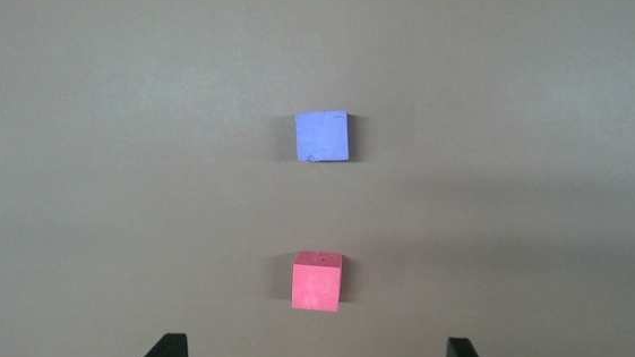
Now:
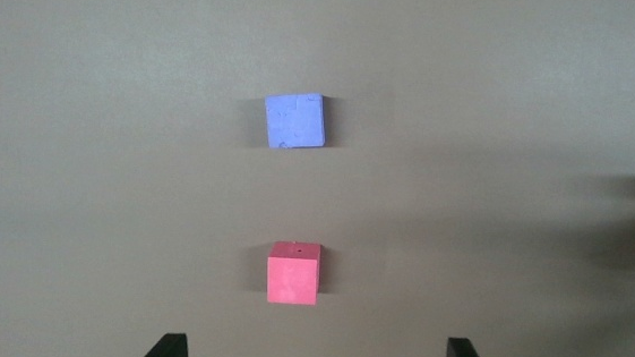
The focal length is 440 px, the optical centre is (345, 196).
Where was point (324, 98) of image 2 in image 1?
[349, 115]
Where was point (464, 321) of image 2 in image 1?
[480, 332]
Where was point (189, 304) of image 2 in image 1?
[216, 309]
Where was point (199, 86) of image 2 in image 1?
[233, 104]
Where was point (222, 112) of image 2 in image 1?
[253, 128]
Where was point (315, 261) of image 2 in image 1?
[338, 269]
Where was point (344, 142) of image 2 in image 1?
[368, 157]
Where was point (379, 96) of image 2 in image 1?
[401, 115]
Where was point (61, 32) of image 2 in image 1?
[110, 53]
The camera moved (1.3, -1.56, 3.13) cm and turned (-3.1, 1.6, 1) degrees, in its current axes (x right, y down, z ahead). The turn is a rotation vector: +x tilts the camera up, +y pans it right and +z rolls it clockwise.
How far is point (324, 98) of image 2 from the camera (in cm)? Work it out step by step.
Same point in image 1: (349, 115)
Lens distortion: small
With the camera's turn undone = (349, 115) rotated by (3.1, -1.6, -1) degrees = (335, 90)
Shift in x = 335 - 324 = 11 px
Pixels from centre = 335 - 345 = -10 px
Depth = (focal length × move right - pixels from centre × move ahead) / shift = (440 × 1.3 - (-10) × 3.13) / 11 = (572 - (-31.3)) / 11 = 603.3 / 11 = 54.8 cm
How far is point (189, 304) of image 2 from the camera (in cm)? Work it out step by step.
Same point in image 1: (216, 309)
Lens distortion: small
With the camera's turn undone = (216, 309) rotated by (3.1, -1.6, -1) degrees = (206, 287)
Shift in x = 206 - 189 = 17 px
Pixels from centre = 206 - 345 = -139 px
Depth = (focal length × move right - pixels from centre × move ahead) / shift = (440 × 1.3 - (-139) × 3.13) / 17 = (572 - (-435.07)) / 17 = 1007.07 / 17 = 59.2 cm
